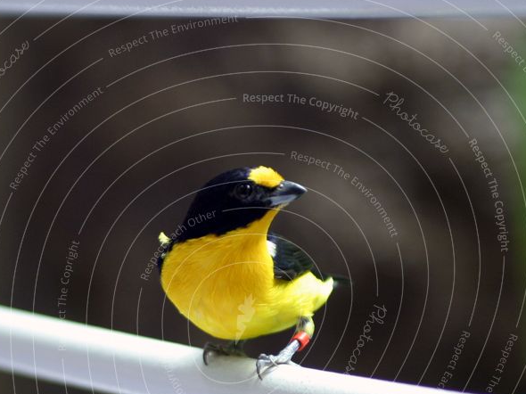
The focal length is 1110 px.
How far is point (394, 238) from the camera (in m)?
0.410
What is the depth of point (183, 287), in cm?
37.0
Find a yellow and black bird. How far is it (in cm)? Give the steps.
Pixel: (242, 266)
Opposite edges: (217, 176), (272, 365)
Apparent size = sqrt((272 - 217)**2 + (365 - 176)**2) = 197 px
Real size ~ 6.6 cm
Depth = focal length * real size / apparent size = 1110 * 6.6 / 197 = 37.2 cm
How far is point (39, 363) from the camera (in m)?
0.340
